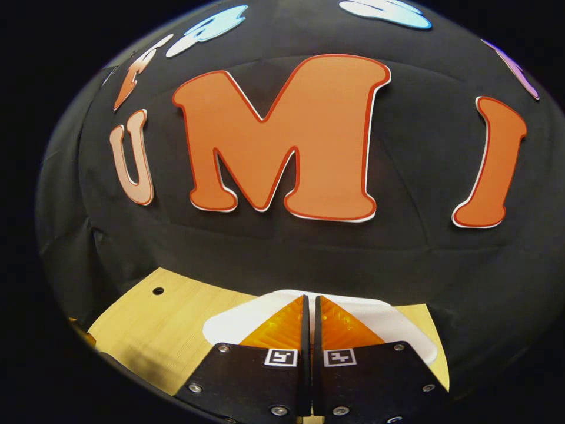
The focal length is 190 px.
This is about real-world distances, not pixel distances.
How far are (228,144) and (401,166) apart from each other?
10.11 inches

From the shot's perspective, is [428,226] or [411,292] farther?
[411,292]

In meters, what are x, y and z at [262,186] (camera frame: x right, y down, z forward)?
(-0.031, -0.044, 0.291)

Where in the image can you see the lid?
(384, 318)

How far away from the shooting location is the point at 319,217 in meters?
0.293

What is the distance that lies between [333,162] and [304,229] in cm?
14.3

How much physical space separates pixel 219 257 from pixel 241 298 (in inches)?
8.82

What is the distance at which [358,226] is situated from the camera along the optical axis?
29.0 cm

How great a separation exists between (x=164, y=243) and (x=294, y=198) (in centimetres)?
50.3

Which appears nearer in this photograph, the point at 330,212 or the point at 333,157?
the point at 333,157

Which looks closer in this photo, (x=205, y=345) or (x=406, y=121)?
(x=406, y=121)

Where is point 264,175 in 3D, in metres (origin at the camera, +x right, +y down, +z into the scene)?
(-0.028, -0.061, 0.278)

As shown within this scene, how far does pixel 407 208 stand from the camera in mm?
247

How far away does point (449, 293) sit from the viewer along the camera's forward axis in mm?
326

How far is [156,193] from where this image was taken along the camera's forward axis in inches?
15.40

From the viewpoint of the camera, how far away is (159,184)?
0.367 m

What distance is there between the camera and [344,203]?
267mm

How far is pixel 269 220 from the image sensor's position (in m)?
0.333
